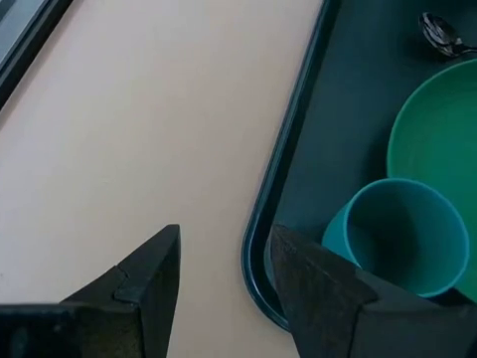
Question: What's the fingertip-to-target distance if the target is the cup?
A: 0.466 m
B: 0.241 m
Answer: B

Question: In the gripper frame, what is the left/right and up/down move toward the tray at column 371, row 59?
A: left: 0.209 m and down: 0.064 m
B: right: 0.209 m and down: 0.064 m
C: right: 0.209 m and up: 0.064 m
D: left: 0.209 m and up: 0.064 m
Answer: C

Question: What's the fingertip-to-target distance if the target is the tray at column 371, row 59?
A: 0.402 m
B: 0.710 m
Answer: A

